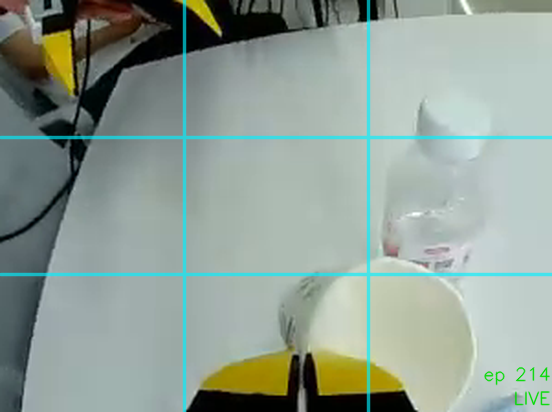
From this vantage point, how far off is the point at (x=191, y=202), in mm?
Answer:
376 mm
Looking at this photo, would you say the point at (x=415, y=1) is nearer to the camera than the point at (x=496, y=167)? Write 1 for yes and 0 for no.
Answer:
0
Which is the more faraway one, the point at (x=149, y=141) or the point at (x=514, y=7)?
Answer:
the point at (x=514, y=7)
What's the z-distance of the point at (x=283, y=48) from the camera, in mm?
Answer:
520 mm
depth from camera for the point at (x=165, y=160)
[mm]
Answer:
421 mm
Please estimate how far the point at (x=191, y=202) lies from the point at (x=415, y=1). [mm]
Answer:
1972 mm
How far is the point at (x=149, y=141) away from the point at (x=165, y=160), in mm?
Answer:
47 mm
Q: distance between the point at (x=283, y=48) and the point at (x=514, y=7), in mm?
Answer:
2303 mm
